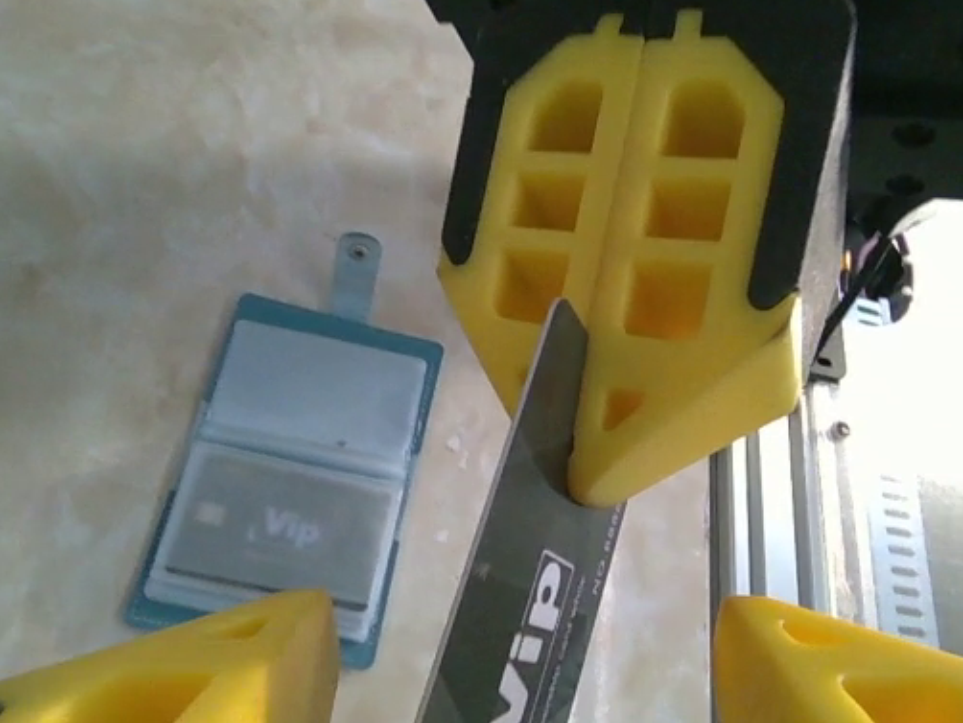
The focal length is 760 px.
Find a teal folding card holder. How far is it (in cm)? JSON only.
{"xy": [323, 394], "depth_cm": 36.3}
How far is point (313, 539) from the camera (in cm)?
33.2
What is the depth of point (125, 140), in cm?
39.9
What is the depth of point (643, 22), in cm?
10.2
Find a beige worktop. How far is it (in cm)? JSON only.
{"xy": [112, 121], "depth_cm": 40.1}
